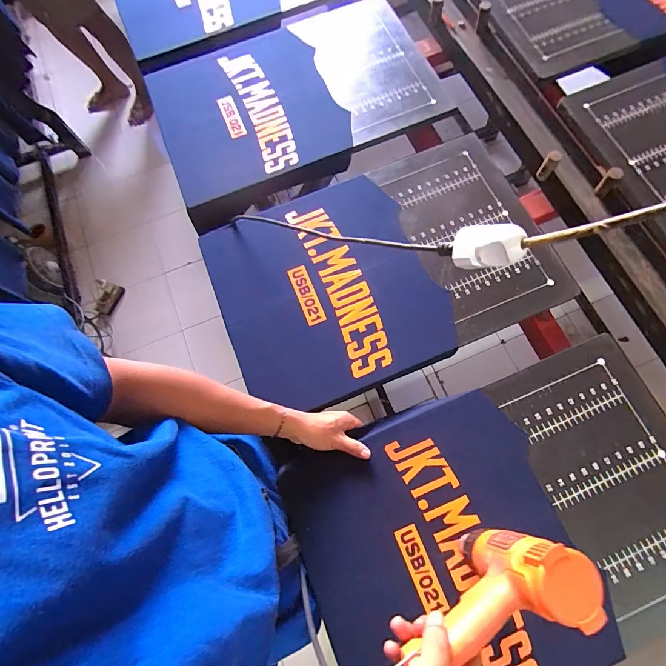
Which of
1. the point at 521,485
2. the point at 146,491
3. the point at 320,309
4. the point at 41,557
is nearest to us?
the point at 41,557

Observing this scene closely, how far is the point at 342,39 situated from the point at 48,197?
206.0 cm

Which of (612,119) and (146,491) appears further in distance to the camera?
(612,119)

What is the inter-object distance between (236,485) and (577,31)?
1.17 meters

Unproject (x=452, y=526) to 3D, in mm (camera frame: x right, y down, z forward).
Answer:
(181, 293, 511)

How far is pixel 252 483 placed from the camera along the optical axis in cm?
42.2

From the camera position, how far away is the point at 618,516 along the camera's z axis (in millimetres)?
485

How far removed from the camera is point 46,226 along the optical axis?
86.00 inches

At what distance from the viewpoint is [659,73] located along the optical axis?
0.76 m

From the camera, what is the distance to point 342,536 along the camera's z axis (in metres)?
0.53

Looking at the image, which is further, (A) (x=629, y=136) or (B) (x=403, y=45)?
(B) (x=403, y=45)

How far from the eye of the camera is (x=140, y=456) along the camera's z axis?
304 mm

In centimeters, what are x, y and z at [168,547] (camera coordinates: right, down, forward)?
(-13.3, 17.8, 29.8)

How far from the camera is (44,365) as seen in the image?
32.3 centimetres

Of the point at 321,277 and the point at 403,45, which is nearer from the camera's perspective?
the point at 321,277

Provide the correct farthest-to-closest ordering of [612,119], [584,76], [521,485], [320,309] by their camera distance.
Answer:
[584,76] > [612,119] > [320,309] > [521,485]

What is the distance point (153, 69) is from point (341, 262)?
0.73m

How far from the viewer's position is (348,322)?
25.58 inches

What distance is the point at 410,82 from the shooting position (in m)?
0.84

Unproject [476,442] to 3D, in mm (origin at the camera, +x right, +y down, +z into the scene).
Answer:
(230, 176, 546)

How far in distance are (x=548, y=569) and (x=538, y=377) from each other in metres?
0.34

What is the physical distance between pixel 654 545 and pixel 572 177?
630 mm

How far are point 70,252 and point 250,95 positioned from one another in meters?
1.72
